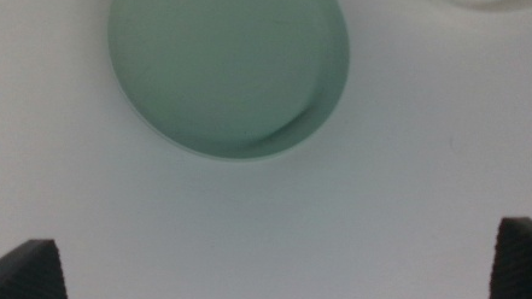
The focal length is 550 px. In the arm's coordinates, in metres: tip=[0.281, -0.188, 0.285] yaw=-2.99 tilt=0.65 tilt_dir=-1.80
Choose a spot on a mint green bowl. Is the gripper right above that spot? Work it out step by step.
Mint green bowl: at (231, 56)
Where the gripper would land: (155, 272)
Offset right in the image ≈ 0.056 m
Offset up in the image ≈ 0.164 m
Image right, in the arm's axes = (cos(yaw), sin(yaw)) = (cos(-2.99), sin(-2.99)) = (-0.989, -0.151)
Image up, in the arm's axes = (-sin(yaw), cos(yaw)) = (0.151, -0.989)
Move = offset right × image right + offset up × image up = 0.056 × (-0.989, -0.151) + 0.164 × (0.151, -0.989) = (-0.031, -0.171) m
Target = tip + move = (0.281, -0.188) + (-0.031, -0.171) = (0.250, -0.359) m
Distance to move = √((-0.031)² + (-0.171)²) = 0.174 m
Lined up (within 0.02 m)? 0.174 ≥ 0.02, so no
